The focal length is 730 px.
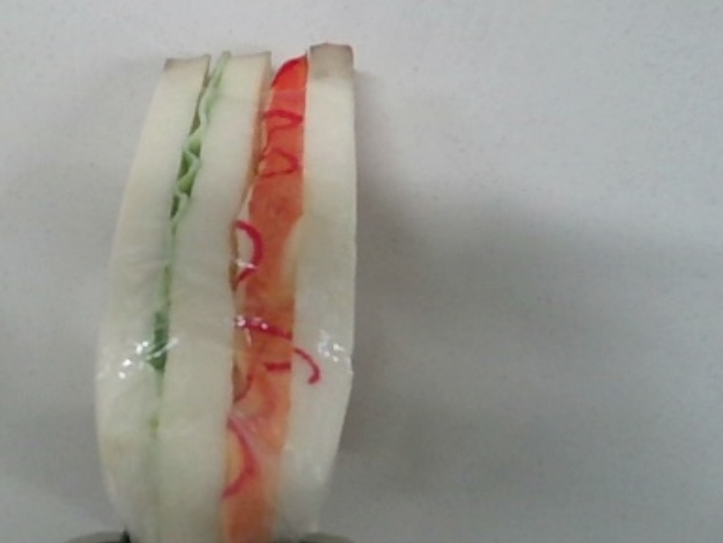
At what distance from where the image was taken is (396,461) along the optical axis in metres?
0.238

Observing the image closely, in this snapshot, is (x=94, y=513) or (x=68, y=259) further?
(x=94, y=513)

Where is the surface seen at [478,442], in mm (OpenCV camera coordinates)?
(37, 55, 238)

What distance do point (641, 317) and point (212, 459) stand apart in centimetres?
15.7

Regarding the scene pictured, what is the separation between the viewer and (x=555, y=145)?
0.214 m

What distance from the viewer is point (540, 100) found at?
8.27 inches

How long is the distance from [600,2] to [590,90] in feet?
0.076

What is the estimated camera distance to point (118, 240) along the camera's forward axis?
0.437 ft

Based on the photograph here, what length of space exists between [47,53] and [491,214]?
13.5cm

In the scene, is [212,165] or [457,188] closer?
[212,165]

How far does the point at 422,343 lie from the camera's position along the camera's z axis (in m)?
0.227

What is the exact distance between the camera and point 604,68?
0.209 m

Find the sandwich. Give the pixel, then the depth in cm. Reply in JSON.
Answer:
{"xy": [231, 354], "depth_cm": 12.3}

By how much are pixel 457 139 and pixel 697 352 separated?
0.100 meters

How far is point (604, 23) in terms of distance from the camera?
206mm

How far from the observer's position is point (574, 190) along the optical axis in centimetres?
21.8

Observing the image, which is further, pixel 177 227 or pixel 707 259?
pixel 707 259

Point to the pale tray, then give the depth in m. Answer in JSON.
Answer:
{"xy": [641, 184], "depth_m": 0.219}

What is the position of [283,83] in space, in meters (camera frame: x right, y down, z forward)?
(-0.019, -0.045, 0.174)
